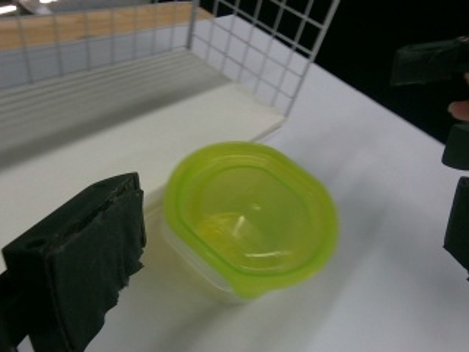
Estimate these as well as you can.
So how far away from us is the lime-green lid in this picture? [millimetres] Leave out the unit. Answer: 197
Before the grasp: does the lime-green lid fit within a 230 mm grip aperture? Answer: Yes.
